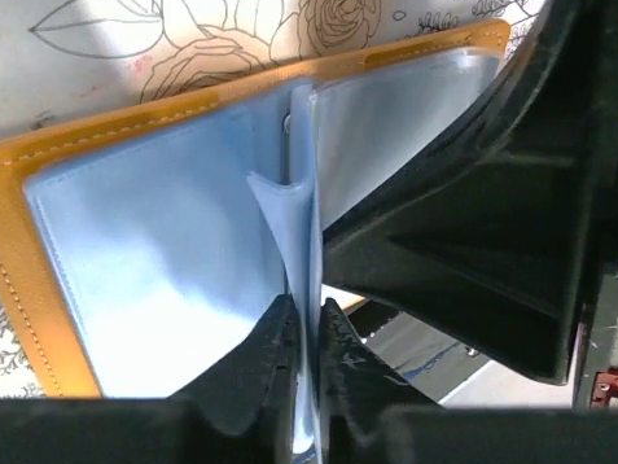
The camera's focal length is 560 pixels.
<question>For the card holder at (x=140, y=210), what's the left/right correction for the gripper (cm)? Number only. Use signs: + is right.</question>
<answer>-4.1</answer>
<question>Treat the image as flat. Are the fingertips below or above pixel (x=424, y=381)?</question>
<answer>above</answer>
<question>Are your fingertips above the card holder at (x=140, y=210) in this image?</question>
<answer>no</answer>
